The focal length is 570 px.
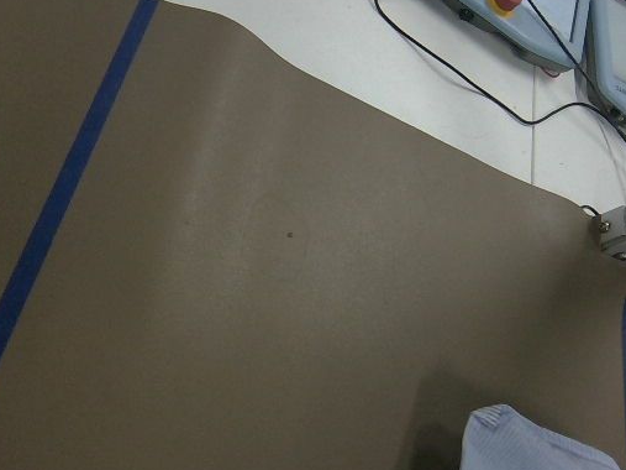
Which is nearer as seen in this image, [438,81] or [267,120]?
[267,120]

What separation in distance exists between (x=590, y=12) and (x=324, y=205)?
0.586 metres

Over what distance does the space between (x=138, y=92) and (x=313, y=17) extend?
11.14 inches

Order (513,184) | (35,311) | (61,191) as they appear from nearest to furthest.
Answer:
1. (35,311)
2. (61,191)
3. (513,184)

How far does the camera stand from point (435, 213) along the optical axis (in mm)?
388

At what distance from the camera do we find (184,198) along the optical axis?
308 mm

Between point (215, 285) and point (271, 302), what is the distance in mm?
32

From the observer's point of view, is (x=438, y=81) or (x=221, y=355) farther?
(x=438, y=81)

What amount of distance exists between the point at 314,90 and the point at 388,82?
21.2cm

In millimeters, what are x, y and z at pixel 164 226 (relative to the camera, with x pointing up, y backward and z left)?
(4, -297, 77)

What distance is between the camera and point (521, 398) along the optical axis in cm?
36.5

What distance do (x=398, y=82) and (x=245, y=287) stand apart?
0.344 m

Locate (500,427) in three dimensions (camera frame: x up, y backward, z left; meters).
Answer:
(-0.116, -0.347, -0.113)

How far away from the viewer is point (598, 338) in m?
0.417

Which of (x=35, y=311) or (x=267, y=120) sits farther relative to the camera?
(x=267, y=120)

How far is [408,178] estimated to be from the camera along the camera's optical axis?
15.28 inches

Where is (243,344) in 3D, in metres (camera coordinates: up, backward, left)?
(-0.056, -0.295, 0.036)

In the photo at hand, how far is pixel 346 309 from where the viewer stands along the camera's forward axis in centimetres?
33.0

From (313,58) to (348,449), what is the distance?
1.185 feet

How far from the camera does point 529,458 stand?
34.6 centimetres

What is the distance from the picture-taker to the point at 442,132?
0.577 m

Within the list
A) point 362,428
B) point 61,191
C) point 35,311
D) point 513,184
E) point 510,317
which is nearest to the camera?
point 35,311

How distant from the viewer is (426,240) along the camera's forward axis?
0.376 meters
